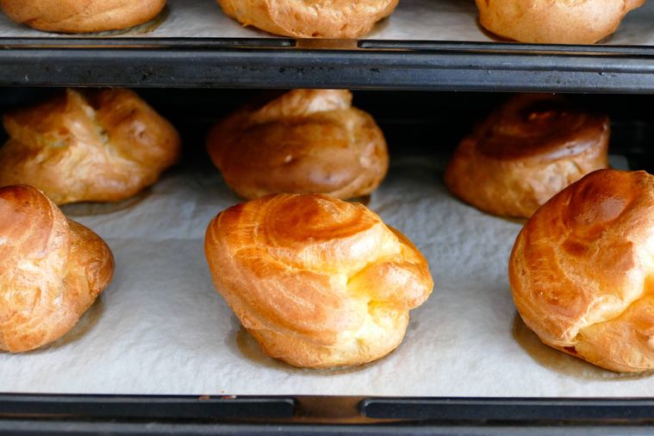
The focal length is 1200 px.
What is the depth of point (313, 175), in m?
0.508
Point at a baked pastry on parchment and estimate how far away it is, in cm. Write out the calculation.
Location: (317, 278)
Endpoints: (205, 239), (417, 306)
Size in the image = sqrt((417 - 205)^2 + (306 - 239)^2) = 222 px
True size ≈ 8.0 cm
Depth = focal length * true size / size in the image = 1200 * 8.0 / 222 = 43.2 cm
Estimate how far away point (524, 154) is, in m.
0.509
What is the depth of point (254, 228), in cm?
44.5
